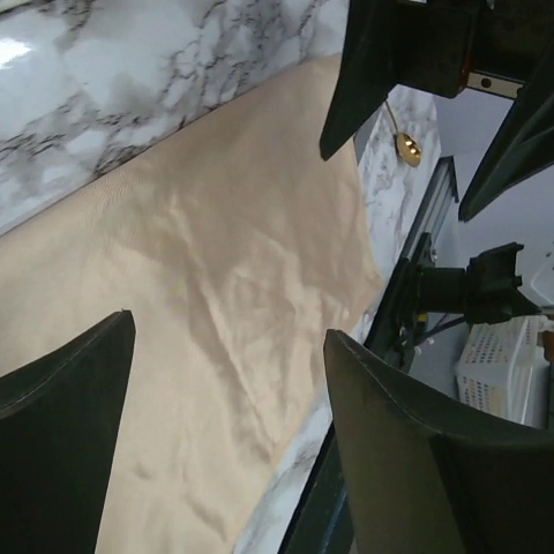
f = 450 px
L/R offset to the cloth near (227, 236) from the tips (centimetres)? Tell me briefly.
My estimate is 0.6 centimeters to the left.

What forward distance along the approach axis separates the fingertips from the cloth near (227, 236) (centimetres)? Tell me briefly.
I'd say 12.2 centimeters.

